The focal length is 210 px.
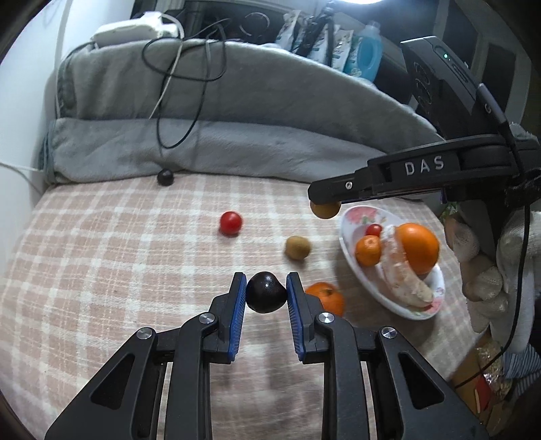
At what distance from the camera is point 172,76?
21.8cm

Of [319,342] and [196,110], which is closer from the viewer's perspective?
[319,342]

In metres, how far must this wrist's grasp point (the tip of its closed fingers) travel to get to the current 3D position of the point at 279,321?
0.060

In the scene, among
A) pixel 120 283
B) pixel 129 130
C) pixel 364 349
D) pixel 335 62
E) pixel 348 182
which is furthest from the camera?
pixel 335 62

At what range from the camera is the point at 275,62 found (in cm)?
23.8

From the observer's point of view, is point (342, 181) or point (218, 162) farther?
point (218, 162)

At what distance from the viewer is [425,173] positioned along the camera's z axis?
70mm

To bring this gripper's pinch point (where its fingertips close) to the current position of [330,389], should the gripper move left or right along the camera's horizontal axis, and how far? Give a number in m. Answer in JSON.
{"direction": "right", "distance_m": 0.020}

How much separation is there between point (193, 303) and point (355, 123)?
0.385 m

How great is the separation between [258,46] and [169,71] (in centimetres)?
13.4

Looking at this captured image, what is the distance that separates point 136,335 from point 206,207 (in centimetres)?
19.5

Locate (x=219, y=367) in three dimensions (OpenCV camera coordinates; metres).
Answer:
(-0.035, 0.105, 0.125)

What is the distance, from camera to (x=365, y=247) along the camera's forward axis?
0.707ft

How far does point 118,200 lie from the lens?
0.700ft

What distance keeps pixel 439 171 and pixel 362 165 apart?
32.8 centimetres

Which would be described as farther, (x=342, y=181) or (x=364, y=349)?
(x=342, y=181)

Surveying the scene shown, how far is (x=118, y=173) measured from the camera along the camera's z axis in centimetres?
23.6

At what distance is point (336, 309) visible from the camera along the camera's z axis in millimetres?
150

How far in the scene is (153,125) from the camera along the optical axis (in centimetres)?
24.7

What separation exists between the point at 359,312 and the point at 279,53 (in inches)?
13.93

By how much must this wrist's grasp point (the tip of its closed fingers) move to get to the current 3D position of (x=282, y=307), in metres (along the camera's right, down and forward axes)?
(0.015, 0.039, 0.046)

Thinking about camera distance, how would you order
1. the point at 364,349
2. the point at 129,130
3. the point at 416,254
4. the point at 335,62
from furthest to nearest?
1. the point at 335,62
2. the point at 129,130
3. the point at 416,254
4. the point at 364,349

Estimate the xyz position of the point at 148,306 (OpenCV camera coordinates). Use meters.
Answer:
(-0.099, 0.068, 0.144)

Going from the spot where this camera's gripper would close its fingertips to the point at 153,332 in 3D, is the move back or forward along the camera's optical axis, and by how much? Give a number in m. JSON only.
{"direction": "back", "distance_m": 0.066}

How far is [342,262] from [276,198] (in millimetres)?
126

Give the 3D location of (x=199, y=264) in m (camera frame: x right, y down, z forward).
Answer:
(-0.064, 0.038, 0.187)

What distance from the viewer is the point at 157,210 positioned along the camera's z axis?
0.221m
